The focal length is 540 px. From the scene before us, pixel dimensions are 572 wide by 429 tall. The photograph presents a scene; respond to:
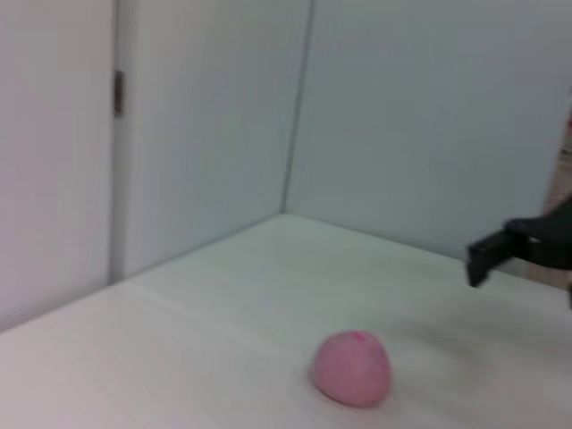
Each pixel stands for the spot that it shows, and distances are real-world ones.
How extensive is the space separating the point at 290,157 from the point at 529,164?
35.7 cm

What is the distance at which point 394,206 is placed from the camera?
851 millimetres

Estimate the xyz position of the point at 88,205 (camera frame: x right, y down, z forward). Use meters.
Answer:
(-0.184, -0.012, 0.527)

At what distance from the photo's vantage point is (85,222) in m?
0.529

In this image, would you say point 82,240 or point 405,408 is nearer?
point 405,408

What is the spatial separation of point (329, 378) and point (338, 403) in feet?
0.074

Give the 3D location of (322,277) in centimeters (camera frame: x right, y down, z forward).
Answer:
(5.3, 7.6, 68.1)

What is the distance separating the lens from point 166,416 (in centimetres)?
39.5

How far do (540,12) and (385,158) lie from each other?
0.914ft

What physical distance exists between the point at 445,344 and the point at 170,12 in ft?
1.440

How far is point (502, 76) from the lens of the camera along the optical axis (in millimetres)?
751

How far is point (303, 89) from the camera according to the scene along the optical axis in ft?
2.857

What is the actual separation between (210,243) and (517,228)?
0.422m

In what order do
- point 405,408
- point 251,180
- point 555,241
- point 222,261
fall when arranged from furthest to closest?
point 251,180
point 222,261
point 405,408
point 555,241

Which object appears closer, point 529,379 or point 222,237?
point 529,379

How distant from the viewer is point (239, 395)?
0.430 m

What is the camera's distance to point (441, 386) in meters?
0.485

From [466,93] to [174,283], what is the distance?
484 millimetres

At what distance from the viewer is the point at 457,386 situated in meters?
0.488

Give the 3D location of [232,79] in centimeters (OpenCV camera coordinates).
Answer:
(-5.9, -17.4, 68.9)

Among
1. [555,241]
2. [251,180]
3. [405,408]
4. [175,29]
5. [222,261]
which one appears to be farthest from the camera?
[251,180]

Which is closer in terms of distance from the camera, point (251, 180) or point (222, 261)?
point (222, 261)

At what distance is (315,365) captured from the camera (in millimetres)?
452
